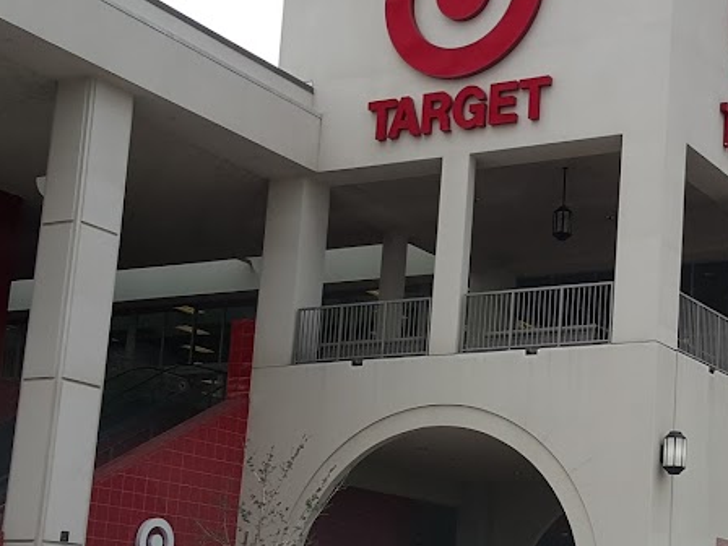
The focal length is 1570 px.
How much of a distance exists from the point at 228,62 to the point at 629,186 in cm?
701

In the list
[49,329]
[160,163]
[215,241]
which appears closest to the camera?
[49,329]

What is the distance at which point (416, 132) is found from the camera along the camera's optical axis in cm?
2707

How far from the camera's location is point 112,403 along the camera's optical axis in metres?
33.2

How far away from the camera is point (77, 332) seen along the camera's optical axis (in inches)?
947

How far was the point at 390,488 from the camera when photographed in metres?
31.5

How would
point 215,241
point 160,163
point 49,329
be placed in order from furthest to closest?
point 215,241 → point 160,163 → point 49,329

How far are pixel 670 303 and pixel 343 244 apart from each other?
11.9 meters

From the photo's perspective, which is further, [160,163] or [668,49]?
[160,163]

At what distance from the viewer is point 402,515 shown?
3412 cm

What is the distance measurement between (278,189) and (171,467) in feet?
18.2

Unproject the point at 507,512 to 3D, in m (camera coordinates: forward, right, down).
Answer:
(33.97, 3.13, 5.21)

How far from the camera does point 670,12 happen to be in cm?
2475

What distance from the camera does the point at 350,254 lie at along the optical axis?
3555cm

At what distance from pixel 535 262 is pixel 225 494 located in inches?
389

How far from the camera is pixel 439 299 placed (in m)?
26.2

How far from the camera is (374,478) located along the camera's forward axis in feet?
101

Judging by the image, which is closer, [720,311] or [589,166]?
[589,166]

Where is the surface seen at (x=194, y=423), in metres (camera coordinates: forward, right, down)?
(27.06, -2.83, 2.55)

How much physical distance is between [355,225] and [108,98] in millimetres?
8760

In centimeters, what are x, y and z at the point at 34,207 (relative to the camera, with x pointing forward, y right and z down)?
(3295, -657, -131)

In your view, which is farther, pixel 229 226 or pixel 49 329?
pixel 229 226

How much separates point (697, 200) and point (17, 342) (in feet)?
56.8
